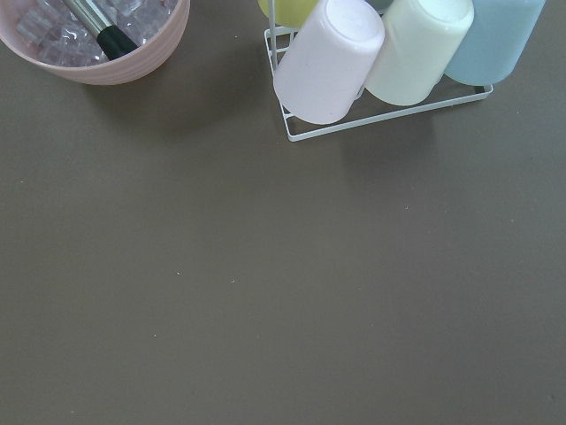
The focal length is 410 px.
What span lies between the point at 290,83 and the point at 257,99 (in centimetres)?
12.7

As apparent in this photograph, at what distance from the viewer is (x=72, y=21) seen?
0.43 meters

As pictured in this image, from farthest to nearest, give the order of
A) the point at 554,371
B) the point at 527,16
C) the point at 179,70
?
the point at 179,70 > the point at 554,371 > the point at 527,16

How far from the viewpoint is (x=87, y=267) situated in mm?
431

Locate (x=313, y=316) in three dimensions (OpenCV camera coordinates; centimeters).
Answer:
(3.1, 10.3, 41.8)

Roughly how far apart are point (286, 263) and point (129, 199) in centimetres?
18.3

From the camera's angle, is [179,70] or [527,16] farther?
[179,70]

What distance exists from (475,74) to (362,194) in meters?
0.15

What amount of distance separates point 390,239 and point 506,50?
19.9 cm

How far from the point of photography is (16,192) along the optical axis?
44.7 cm

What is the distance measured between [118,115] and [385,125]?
0.975 feet

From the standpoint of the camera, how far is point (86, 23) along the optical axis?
399 mm

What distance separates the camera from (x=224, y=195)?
442 mm

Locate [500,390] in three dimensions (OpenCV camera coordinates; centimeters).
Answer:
(21.3, 17.2, 40.1)

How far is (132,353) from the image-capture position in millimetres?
415

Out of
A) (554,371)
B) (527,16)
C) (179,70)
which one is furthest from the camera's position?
(179,70)

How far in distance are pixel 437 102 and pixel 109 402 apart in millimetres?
462

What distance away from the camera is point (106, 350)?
0.42 m

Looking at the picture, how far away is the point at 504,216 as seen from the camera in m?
0.43

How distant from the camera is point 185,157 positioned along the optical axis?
450mm

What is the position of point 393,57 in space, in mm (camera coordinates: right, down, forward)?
(87, -126, 328)

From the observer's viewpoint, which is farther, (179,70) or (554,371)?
(179,70)
